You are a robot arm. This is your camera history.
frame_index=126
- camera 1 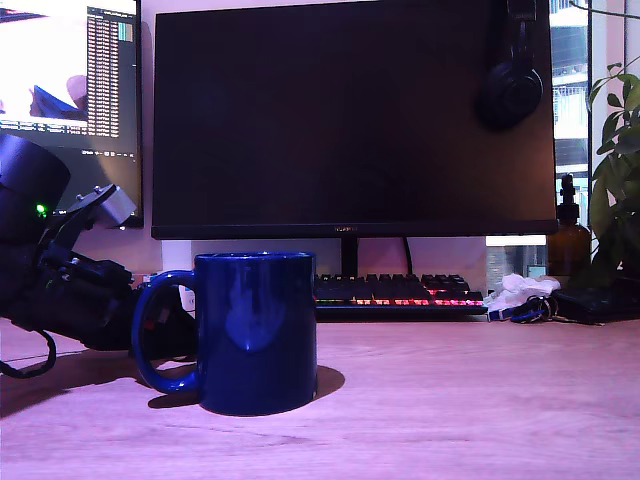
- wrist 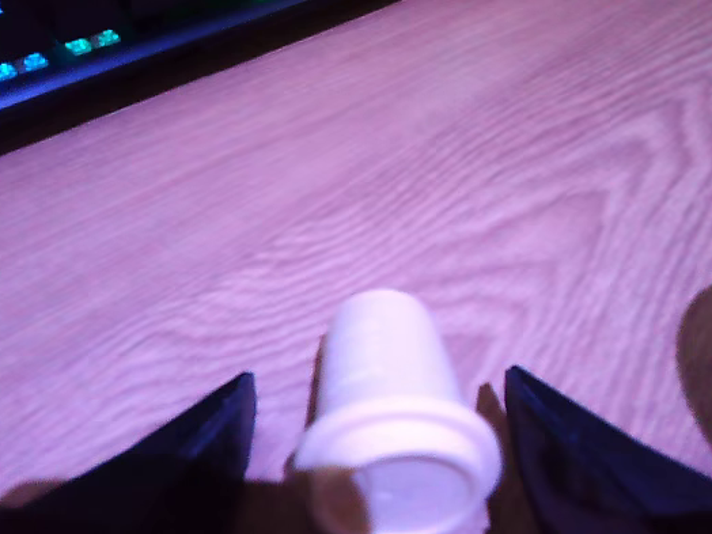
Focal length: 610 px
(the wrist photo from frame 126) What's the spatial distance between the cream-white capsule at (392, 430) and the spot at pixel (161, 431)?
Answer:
roughly 3.8cm
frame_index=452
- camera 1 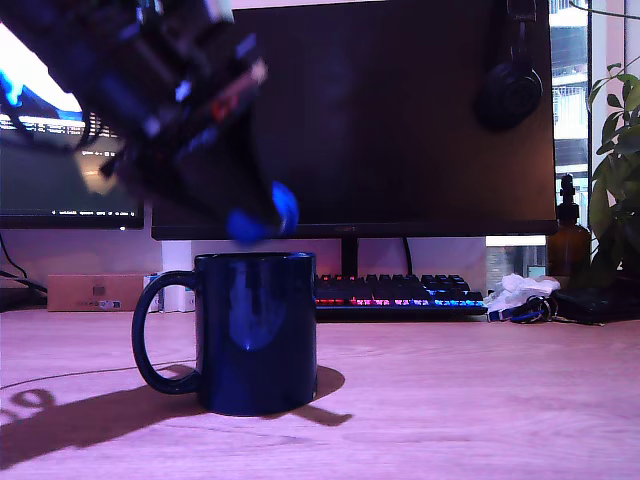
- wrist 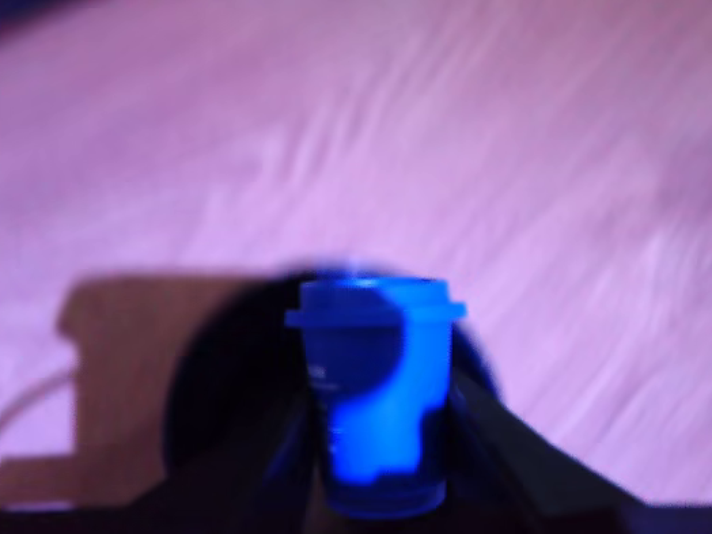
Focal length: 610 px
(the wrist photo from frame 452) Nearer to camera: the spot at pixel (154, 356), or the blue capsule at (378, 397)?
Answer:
the blue capsule at (378, 397)
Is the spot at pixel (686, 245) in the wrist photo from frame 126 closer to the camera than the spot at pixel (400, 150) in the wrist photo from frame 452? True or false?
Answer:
true
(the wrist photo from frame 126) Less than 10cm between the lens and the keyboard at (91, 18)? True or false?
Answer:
false
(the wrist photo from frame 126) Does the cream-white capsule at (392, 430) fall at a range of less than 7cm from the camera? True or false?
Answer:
false
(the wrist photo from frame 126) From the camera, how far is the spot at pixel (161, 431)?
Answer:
roughly 10.1cm
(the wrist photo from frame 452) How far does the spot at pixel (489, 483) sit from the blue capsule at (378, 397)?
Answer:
roughly 2.3cm
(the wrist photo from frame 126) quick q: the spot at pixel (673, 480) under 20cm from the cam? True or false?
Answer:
true
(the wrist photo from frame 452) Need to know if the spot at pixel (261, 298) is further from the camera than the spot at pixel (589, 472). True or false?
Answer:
true
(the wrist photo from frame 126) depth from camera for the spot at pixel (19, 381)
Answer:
roughly 13.9cm
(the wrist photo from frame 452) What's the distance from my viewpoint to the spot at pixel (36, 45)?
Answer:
roughly 28.8cm
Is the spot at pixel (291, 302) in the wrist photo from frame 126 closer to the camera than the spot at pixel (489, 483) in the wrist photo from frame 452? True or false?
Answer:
false
